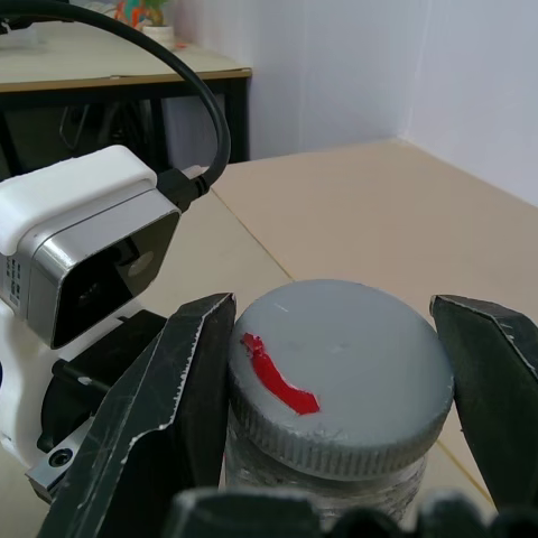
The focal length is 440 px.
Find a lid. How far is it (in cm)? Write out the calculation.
Location: (341, 377)
Edges: (230, 379), (452, 379)
Apparent size = 452 − 230 = 222 px
True size ≈ 4.3 cm
Distance = focal length × true size ÷ apparent size = 440 × 4.3 ÷ 222 = 8.5 cm
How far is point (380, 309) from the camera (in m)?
0.103
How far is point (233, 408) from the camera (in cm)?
8.6
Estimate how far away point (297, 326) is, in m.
0.095
